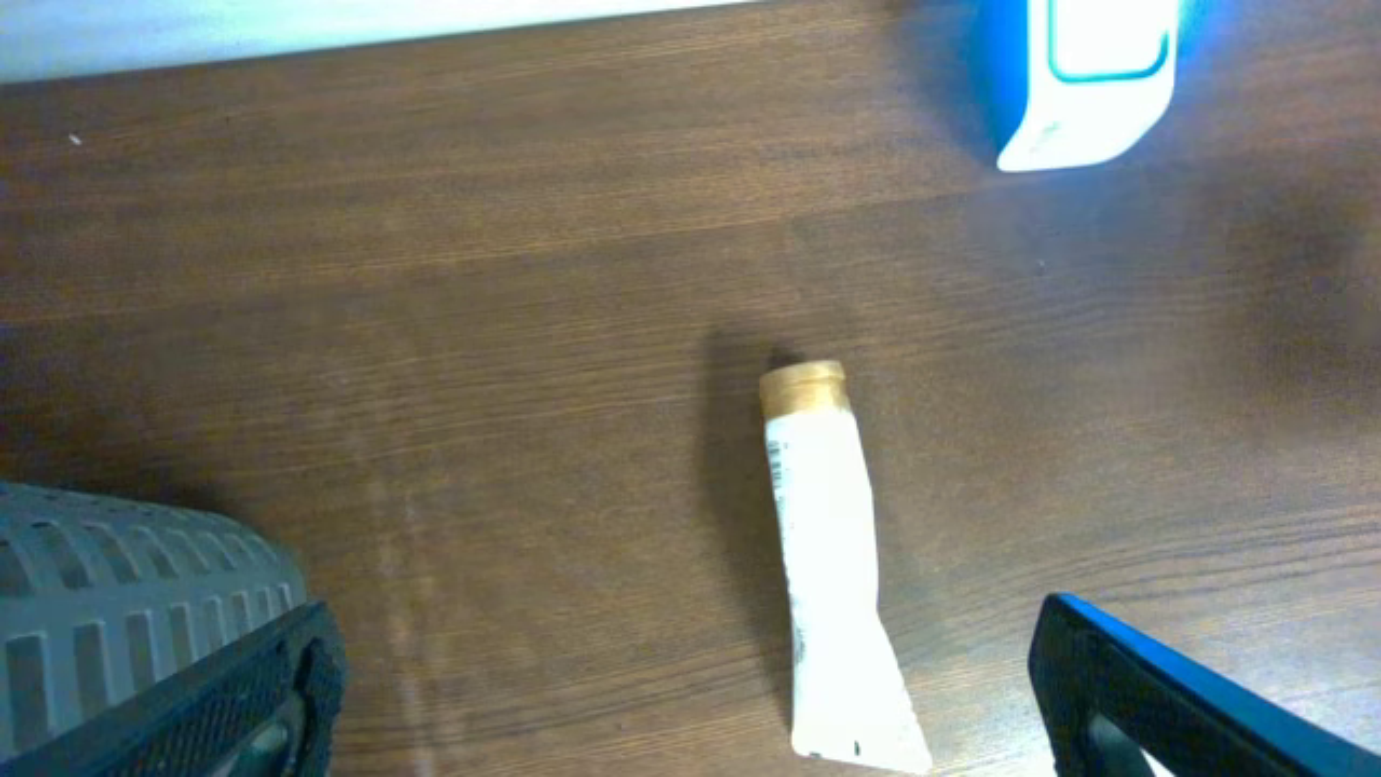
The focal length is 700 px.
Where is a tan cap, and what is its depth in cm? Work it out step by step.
Pixel: (803, 387)
Endpoints: (760, 394), (841, 383)
Apparent span = √((841 - 760)² + (394 - 383)²) = 82 px
True span ≈ 4.5 cm
Distance = focal length · true span / apparent span = 700 · 4.5 / 82 = 38.4 cm
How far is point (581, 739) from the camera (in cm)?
38.4
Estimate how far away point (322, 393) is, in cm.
40.3
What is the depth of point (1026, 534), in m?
0.420
